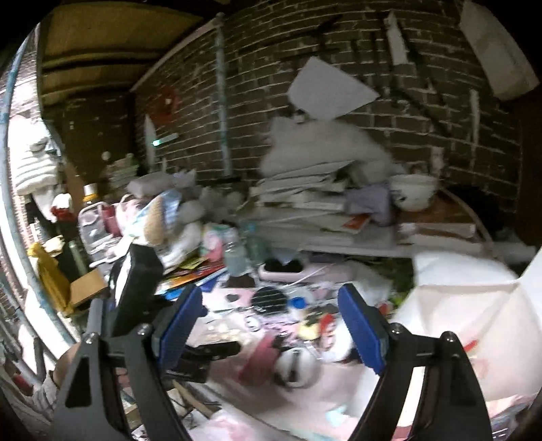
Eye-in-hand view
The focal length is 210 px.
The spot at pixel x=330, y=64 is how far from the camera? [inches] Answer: 20.6 inches.
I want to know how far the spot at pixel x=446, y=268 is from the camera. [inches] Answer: 6.7 inches.
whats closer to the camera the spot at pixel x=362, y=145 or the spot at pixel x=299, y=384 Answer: The spot at pixel x=299, y=384.
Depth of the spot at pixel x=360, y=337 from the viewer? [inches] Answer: 3.1 inches.
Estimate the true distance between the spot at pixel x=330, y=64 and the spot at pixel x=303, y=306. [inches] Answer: 28.8 inches.
